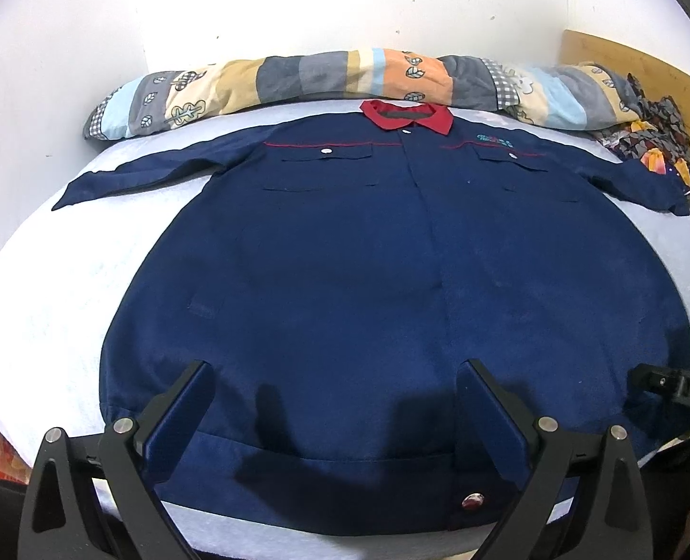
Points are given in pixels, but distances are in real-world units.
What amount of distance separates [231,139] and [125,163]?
25.5cm

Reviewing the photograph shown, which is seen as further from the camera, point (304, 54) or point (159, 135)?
point (304, 54)

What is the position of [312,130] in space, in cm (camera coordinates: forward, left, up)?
(42.9, 5.2, 24.1)

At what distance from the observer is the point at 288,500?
0.100 metres

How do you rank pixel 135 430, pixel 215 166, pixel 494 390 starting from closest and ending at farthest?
pixel 135 430, pixel 494 390, pixel 215 166

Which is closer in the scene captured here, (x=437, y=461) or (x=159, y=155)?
(x=437, y=461)

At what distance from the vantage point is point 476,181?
11.51 inches

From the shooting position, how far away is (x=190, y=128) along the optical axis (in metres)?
0.582

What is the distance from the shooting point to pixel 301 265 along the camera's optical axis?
0.200 m

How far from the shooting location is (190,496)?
98 millimetres

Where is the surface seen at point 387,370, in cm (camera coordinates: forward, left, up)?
(14.5, -2.2, -4.6)

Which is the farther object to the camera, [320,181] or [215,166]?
[215,166]

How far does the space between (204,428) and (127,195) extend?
0.395 metres

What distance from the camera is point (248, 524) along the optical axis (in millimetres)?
95

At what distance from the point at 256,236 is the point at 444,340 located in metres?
0.157

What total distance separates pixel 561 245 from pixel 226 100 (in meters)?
0.748

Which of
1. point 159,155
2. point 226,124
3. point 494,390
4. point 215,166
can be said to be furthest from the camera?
point 226,124

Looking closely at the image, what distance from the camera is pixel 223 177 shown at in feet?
1.054

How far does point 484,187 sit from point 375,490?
29.5cm

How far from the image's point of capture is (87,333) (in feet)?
0.551

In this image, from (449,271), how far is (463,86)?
2.011ft

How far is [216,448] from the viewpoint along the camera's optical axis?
115mm

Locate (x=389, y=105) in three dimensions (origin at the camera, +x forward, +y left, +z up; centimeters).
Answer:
(52.2, -9.3, 35.7)
